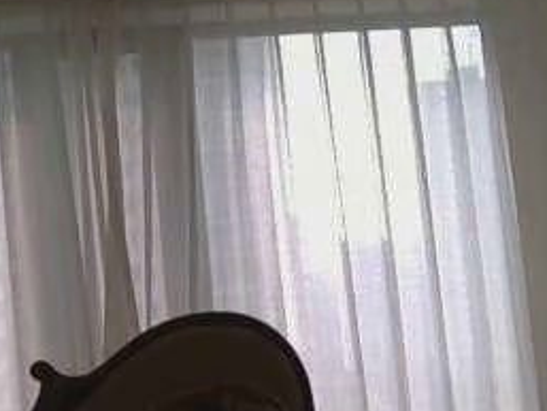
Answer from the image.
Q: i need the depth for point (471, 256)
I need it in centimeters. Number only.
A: 329.9
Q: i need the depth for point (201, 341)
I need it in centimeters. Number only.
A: 243.8
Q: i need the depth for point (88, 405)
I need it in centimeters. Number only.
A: 237.2
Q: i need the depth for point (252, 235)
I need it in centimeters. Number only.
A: 318.2
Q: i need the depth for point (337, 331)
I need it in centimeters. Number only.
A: 316.1
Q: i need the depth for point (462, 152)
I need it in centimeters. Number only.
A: 336.4
